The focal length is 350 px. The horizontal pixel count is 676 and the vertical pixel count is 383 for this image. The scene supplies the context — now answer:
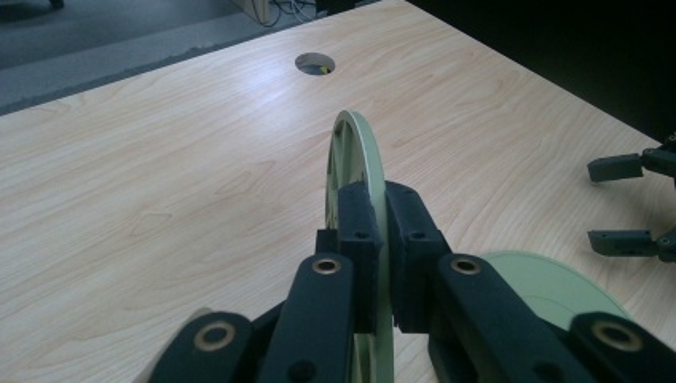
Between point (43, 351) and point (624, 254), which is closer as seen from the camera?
point (43, 351)

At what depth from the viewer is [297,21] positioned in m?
1.605

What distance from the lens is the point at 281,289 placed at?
0.247 meters

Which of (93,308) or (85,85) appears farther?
(85,85)

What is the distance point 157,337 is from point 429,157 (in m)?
0.275

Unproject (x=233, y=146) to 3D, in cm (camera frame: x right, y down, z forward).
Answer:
(-9.9, -4.3, 32.6)

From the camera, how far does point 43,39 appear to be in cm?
131.6

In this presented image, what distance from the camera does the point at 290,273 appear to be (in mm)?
255

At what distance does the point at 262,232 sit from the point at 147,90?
0.215 meters

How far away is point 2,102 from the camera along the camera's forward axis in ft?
3.580

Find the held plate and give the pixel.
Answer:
[356,152]

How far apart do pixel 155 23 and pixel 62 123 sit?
56.57 inches

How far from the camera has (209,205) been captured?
0.929 ft

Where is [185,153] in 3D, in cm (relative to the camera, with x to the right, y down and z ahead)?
(-13.9, -3.4, 31.3)

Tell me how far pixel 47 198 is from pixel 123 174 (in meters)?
0.055

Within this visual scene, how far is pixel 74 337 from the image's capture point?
21.3cm

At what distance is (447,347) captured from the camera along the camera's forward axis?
0.071m

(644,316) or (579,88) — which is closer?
(644,316)
